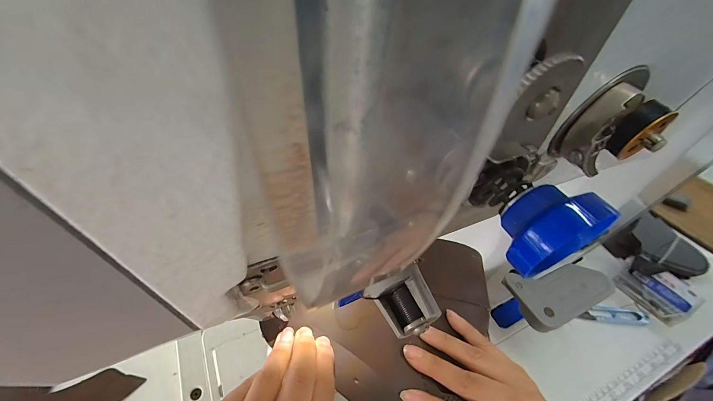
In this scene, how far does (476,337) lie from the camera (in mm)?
240

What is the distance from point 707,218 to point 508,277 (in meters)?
0.476

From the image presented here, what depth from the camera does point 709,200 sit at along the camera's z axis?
0.548 metres

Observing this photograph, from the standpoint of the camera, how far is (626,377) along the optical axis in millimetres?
369

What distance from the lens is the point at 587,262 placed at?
487 mm

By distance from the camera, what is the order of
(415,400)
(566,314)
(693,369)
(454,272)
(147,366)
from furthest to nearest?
(693,369)
(147,366)
(566,314)
(454,272)
(415,400)

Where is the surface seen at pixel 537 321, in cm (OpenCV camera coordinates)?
(19.5, 13.1, 32.7)

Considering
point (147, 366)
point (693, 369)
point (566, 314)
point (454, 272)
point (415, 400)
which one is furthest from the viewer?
point (693, 369)

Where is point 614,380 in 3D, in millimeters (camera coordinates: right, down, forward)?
(311, 217, 366)

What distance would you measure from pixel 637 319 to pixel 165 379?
0.615 m

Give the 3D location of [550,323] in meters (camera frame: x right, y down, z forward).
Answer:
(0.204, 0.129, 0.320)

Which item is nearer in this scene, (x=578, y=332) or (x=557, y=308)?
(x=557, y=308)

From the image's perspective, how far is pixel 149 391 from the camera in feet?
1.165

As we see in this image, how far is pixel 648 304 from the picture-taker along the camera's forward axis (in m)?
0.425

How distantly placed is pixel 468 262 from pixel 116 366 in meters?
0.432

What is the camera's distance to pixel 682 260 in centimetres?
47.0

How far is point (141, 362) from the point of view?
37.6cm

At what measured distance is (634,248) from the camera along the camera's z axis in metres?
0.488

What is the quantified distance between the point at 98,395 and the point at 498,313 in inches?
19.64

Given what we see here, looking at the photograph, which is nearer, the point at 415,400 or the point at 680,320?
the point at 415,400

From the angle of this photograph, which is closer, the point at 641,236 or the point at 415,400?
the point at 415,400

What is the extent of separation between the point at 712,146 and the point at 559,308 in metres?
0.206

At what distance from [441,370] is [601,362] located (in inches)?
12.05
